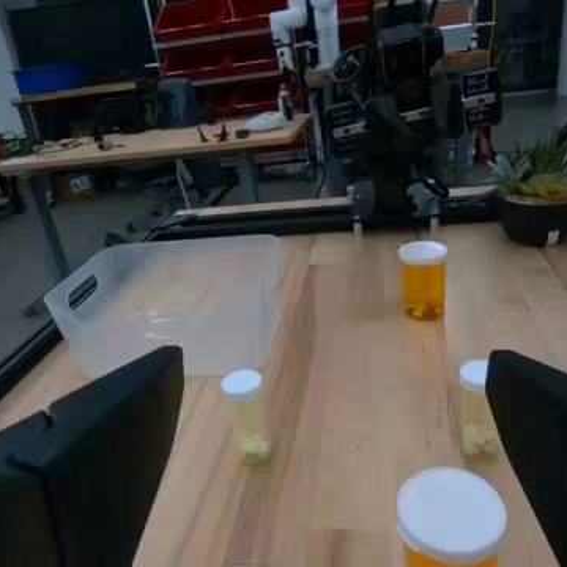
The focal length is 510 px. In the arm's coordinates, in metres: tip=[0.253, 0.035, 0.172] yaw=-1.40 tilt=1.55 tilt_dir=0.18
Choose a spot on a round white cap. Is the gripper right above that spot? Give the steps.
Round white cap: pixel (424, 252)
Going straight down, the gripper lands: below the picture
Gap right in the picture ≈ 0.092 m
Gap up in the picture ≈ 0.356 m
Picture right, in the arm's axes = (cos(yaw), sin(yaw)) = (cos(-1.40), sin(-1.40)) = (0.170, -0.985)
Picture up, in the arm's axes = (-sin(yaw), cos(yaw)) = (0.985, 0.170)
Move = gap right × picture right + gap up × picture up = 0.092 × (0.170, -0.985) + 0.356 × (0.985, 0.170) = (0.366, -0.030) m
New position = tip + move = (0.253, 0.035) + (0.366, -0.030) = (0.619, 0.005) m
Length of the move = √(0.366² + (-0.030)²) = 0.367 m
Lined up (within 0.02 m)? 0.367 ≥ 0.02, so no
